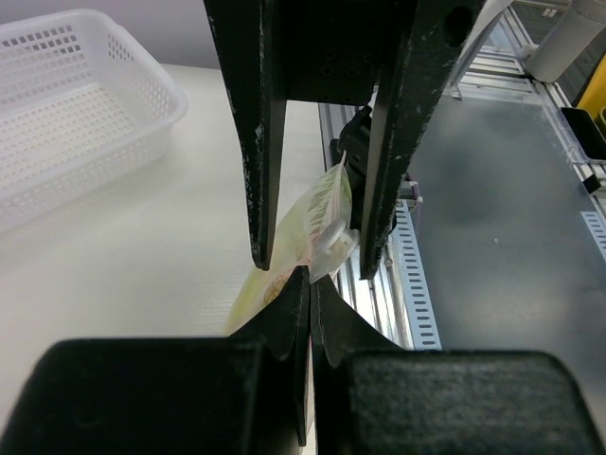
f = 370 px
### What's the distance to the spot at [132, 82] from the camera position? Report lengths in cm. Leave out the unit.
55.7

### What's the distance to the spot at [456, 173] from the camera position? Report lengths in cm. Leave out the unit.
65.8

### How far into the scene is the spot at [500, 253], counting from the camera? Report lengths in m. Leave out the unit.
0.587

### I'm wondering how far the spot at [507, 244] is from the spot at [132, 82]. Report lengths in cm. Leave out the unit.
64.3

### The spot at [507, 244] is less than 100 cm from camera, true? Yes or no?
yes

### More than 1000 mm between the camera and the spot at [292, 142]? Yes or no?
no

